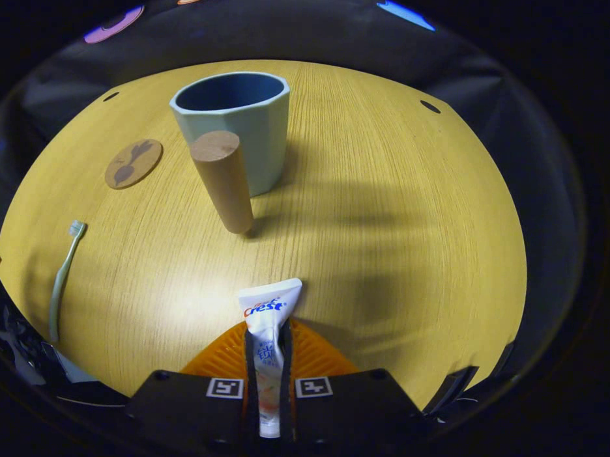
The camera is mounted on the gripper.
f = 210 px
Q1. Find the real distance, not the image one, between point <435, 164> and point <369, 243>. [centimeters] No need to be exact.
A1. 18 cm

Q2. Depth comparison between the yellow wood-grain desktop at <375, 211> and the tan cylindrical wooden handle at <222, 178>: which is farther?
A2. The yellow wood-grain desktop

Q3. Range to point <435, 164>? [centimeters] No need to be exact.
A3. 23 cm

